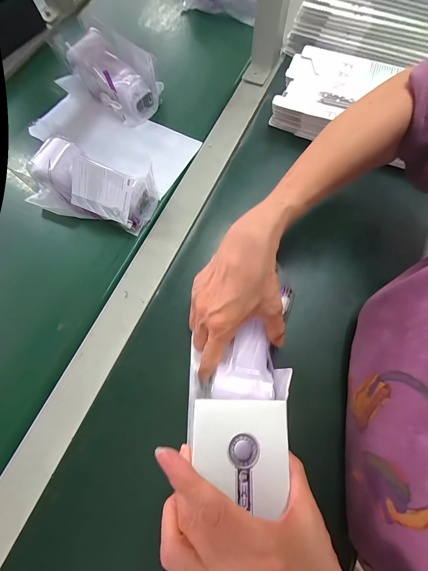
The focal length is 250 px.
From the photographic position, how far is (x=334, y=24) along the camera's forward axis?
38.7cm

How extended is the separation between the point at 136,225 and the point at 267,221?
21.1cm

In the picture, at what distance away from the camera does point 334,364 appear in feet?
1.04

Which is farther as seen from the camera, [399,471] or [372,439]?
[372,439]

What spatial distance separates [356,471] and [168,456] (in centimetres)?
18.7

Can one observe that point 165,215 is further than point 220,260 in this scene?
Yes

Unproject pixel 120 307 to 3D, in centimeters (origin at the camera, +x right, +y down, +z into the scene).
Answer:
(-11.8, 2.7, 32.0)

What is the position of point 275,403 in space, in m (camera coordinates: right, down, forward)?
(0.054, 0.105, 0.226)

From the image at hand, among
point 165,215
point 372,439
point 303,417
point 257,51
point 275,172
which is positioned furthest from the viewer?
point 257,51

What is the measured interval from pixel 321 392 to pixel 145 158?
420mm

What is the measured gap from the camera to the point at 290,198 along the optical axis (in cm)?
22.7

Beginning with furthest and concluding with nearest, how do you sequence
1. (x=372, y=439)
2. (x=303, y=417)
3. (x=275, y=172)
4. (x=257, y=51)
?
(x=257, y=51)
(x=275, y=172)
(x=303, y=417)
(x=372, y=439)

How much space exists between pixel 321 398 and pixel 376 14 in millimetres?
544

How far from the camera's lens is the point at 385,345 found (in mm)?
237

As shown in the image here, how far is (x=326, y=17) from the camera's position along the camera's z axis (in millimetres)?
389

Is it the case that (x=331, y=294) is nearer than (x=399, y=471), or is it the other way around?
(x=399, y=471)

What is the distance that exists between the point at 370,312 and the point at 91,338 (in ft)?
1.05

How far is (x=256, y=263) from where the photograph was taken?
0.732ft

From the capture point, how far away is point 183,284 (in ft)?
1.12

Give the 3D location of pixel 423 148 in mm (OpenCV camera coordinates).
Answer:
(192, -125, 233)

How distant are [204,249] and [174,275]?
57 mm

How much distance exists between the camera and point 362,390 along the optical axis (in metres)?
0.25

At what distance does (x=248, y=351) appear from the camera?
26.9 centimetres
